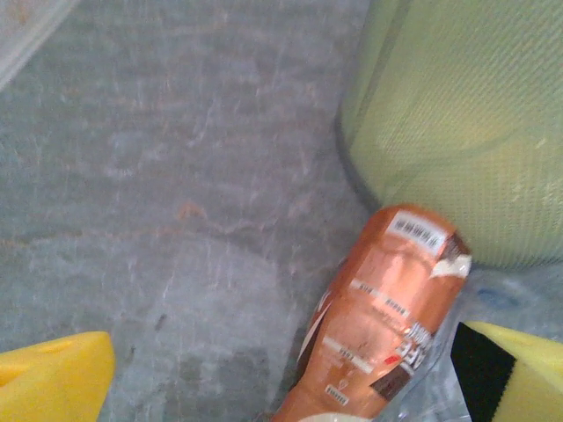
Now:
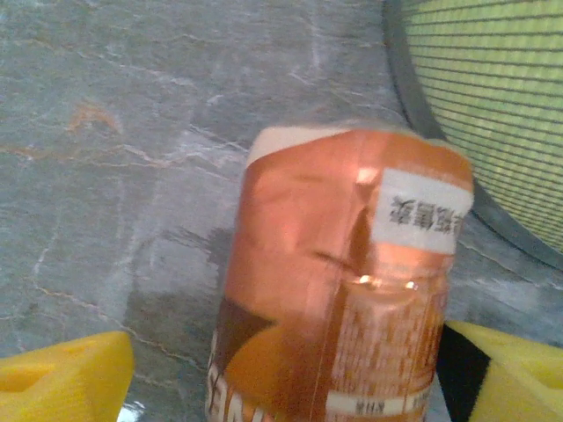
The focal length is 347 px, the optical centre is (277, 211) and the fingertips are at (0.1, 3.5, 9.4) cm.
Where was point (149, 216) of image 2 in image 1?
[225, 260]
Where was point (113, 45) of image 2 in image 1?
[197, 173]
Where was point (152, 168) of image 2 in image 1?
[224, 234]
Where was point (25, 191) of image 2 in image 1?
[156, 252]
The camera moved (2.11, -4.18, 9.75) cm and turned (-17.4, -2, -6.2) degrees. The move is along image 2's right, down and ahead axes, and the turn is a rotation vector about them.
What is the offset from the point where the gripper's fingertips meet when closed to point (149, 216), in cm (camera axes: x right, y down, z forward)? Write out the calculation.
Same point in image 1: (225, 260)
Lens distortion: small
With the camera's turn undone = (225, 260) rotated by (17.4, 2, 6.2) degrees = (238, 149)
Disparity in x = 238 - 149 = 89 px
Pixels from centre = 238 - 277 = -39 px
Depth = (focal length * move right - pixels from centre * move ahead) / disparity = (347 * 2.11 - (-39) * 9.75) / 89 = (732.17 - (-380.25)) / 89 = 1112.42 / 89 = 12.5 cm
Right of the camera = (x - centre x) * depth / focal length = (149 - 277) * 12.5 / 347 = -4.6 cm
Down from the camera = (y - centre y) * depth / focal length = (216 - 211) * 12.5 / 347 = 0.2 cm
Offset = (right, down, depth) - fingertips = (-4.6, 0.2, 12.5) - (0.1, 3.5, 9.4) = (-4.7, -3.3, 3.1) cm
Is that point where the fingertips would close? no
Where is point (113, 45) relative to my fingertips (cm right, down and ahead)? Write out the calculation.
Same point in image 1: (197, 173)
Lens distortion: small
With the camera's turn undone = (197, 173) rotated by (17.4, 2, 6.2) degrees = (214, 51)
Disparity in x = 214 - 113 = 101 px
Pixels from centre = 214 - 277 = -63 px
Depth = (focal length * move right - pixels from centre * move ahead) / disparity = (347 * 2.11 - (-63) * 9.75) / 101 = (732.17 - (-614.25)) / 101 = 1346.42 / 101 = 13.3 cm
Right of the camera = (x - centre x) * depth / focal length = (113 - 277) * 13.3 / 347 = -6.3 cm
Down from the camera = (y - centre y) * depth / focal length = (45 - 211) * 13.3 / 347 = -6.4 cm
Offset = (right, down, depth) - fingertips = (-6.3, -6.4, 13.3) - (0.1, 3.5, 9.4) = (-6.4, -9.9, 3.9) cm
Is that point where the fingertips would close? no
